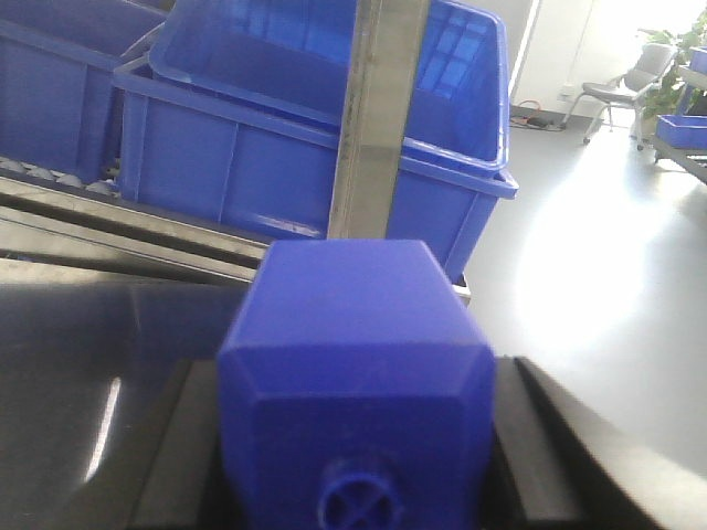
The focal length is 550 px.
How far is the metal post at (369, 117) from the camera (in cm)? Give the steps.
Actual span ~ 6.1 cm
Opposite edges: (344, 114), (405, 122)
Span in pixels = sqrt((405 - 344)**2 + (122 - 114)**2) = 62 px
Depth = focal length * actual span / span in pixels = 550 * 6.1 / 62 = 54.1 cm
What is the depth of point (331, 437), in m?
0.072
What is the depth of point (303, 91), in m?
0.874
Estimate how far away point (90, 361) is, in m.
0.493
